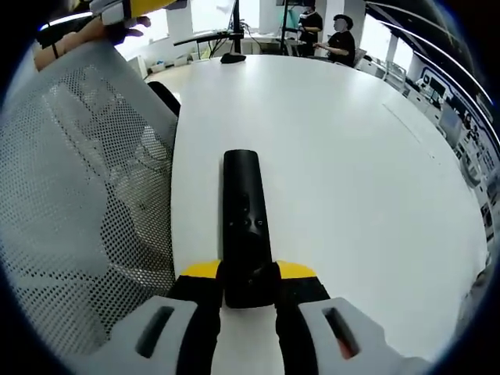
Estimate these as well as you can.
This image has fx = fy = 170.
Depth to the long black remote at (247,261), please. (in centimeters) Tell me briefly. The camera sees the long black remote at (247,261) at a depth of 10.7 centimeters.
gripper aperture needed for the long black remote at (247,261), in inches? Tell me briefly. In reality, the long black remote at (247,261) is 1.3 inches wide.
